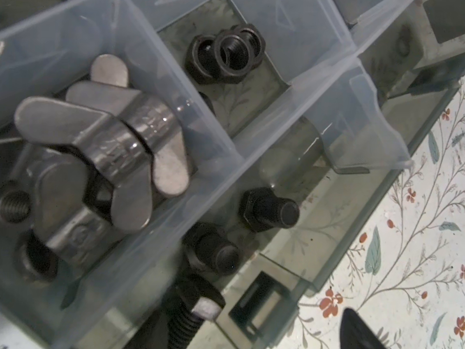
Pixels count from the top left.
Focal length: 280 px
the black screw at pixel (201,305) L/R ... left
